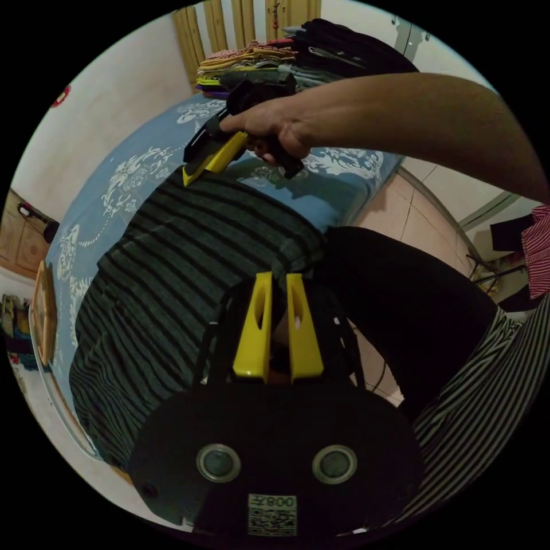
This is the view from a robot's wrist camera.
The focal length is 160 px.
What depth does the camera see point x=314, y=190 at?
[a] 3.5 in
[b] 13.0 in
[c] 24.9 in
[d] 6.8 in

[b]

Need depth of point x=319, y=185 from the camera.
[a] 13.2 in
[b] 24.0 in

[a]

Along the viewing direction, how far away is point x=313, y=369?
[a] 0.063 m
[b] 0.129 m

[a]

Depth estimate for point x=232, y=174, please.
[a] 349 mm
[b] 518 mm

[a]

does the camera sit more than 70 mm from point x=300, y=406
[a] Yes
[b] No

[b]

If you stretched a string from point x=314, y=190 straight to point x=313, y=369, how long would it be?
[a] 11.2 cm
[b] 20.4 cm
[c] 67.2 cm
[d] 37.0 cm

[d]

